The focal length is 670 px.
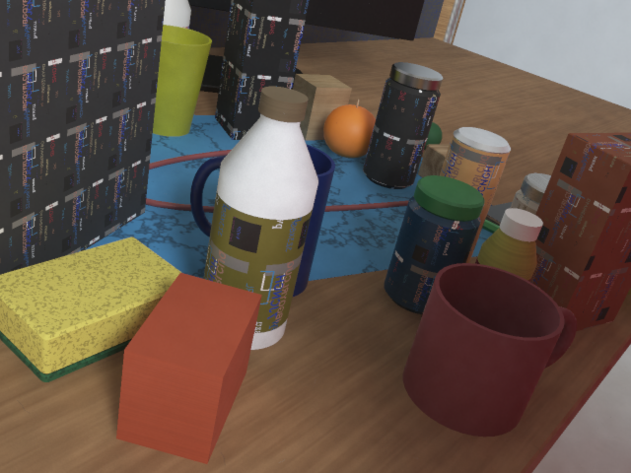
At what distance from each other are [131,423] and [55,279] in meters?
0.123

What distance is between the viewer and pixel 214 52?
3.825ft

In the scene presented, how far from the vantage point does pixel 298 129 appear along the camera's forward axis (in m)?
0.429

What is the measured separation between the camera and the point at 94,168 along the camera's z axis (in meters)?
0.520

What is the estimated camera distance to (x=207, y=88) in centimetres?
96.5

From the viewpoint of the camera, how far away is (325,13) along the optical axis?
3.412 feet

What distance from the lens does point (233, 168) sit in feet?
1.404

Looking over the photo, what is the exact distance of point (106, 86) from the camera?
0.498 metres

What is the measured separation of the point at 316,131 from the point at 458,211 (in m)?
0.399

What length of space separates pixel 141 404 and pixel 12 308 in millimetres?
111

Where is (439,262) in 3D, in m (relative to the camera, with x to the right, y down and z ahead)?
(0.100, 0.021, 0.535)

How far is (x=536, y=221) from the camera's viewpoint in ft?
1.676

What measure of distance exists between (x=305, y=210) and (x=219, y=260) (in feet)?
0.225

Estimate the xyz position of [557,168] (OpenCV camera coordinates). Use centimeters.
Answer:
(20.3, -5.7, 55.5)

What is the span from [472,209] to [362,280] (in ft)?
0.417

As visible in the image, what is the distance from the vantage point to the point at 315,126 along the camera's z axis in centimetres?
87.6

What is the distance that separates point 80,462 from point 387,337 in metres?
0.249

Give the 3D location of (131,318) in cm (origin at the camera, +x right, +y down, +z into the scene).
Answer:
(-12.1, 5.4, 44.3)
